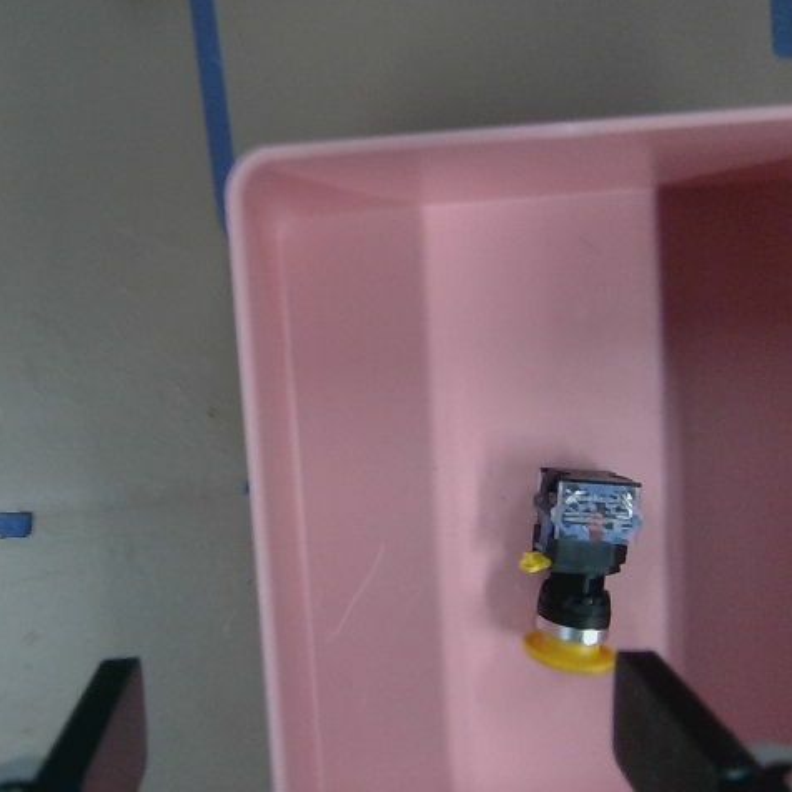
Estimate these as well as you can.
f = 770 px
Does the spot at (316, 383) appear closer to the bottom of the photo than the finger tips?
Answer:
no
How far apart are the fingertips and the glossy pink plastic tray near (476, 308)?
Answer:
7.7 in
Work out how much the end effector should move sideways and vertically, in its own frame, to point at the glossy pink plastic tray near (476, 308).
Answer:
right by 2.1 in, up by 3.0 in
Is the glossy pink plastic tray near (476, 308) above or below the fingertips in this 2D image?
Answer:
above
